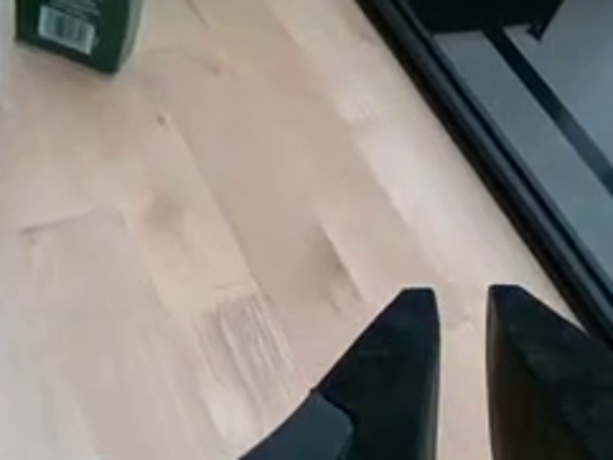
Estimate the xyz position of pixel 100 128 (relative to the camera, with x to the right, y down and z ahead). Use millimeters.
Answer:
(-104, -52, 426)

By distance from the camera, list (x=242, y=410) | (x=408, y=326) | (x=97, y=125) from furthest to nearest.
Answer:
(x=97, y=125) > (x=242, y=410) > (x=408, y=326)

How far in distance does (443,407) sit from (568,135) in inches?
64.03

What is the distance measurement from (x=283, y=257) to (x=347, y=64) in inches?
6.18

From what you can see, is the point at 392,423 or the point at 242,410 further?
the point at 242,410

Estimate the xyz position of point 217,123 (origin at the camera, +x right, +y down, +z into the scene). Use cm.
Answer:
(-4.8, -5.8, 45.0)

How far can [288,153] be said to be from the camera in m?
0.452

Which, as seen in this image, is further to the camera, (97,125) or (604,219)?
(604,219)

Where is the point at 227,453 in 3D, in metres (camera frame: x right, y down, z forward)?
(-0.031, 0.091, 0.346)

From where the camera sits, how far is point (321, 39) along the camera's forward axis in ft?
1.693

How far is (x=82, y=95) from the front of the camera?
0.436 metres

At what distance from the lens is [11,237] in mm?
378

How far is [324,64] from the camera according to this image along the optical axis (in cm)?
50.2

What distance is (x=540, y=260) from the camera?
451 mm

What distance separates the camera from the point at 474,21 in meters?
1.911

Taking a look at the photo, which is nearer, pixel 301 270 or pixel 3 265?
pixel 3 265

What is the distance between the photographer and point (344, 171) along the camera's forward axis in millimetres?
454

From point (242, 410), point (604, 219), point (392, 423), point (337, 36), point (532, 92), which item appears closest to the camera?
point (392, 423)

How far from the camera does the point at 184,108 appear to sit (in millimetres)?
450

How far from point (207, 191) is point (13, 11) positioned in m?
0.154

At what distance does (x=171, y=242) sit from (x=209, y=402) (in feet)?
0.269

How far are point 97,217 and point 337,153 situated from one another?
137 mm

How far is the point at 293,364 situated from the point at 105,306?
0.086m
